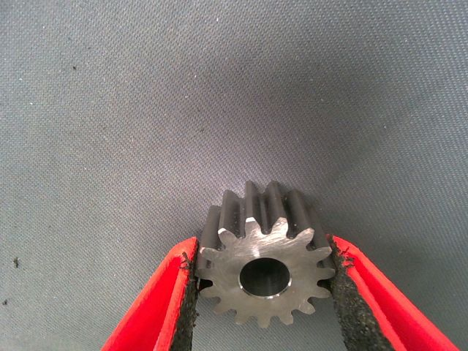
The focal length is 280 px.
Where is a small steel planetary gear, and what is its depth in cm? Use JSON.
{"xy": [265, 250], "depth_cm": 7.8}
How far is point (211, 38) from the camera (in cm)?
7.9
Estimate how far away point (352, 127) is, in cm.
8.8
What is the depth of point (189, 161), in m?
0.09
